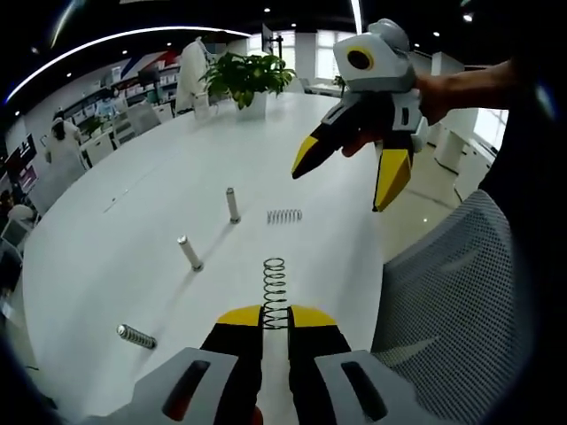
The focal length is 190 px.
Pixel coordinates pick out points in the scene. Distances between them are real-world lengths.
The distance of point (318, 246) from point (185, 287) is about eighteen centimetres.
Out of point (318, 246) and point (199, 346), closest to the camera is point (199, 346).
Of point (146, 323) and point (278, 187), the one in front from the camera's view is point (146, 323).
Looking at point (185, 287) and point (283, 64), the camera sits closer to point (185, 287).
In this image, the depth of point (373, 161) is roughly forty-four centimetres.
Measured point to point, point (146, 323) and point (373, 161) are fifty-eight centimetres apart.
